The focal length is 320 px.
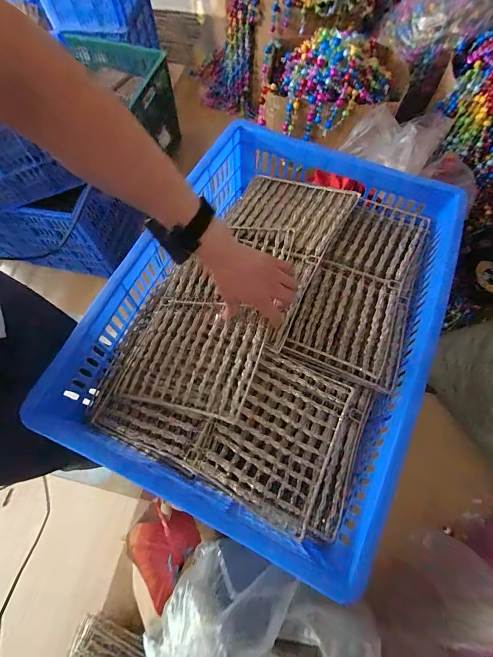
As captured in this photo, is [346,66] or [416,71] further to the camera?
[416,71]

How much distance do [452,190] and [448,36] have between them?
1.172m

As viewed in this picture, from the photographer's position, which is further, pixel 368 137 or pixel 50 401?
pixel 368 137

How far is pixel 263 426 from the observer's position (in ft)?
1.551

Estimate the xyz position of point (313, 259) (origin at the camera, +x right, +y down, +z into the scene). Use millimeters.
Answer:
(115, -119, 557)

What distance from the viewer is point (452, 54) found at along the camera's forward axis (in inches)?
48.93

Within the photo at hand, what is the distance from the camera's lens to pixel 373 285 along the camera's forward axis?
571 millimetres

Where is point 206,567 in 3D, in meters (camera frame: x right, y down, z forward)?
(-0.090, 0.543, 0.731)

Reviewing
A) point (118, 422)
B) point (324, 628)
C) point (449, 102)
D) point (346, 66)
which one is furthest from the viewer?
point (449, 102)

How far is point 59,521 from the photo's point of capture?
43.51 inches

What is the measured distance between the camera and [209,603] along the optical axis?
0.640m

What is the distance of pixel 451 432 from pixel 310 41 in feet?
4.880

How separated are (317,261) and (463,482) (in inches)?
42.35

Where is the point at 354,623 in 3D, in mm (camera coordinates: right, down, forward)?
(216, 588, 642)

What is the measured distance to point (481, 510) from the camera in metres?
1.057

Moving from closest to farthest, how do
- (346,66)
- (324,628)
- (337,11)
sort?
1. (324,628)
2. (346,66)
3. (337,11)

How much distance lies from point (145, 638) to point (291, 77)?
5.455 ft

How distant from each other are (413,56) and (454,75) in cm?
23.5

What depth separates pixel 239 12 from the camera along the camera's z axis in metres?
1.435

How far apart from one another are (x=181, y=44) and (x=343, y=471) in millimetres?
2722

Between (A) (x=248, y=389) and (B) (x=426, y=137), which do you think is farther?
(B) (x=426, y=137)

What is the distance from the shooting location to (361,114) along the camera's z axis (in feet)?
3.632

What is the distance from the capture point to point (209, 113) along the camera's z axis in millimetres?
2053
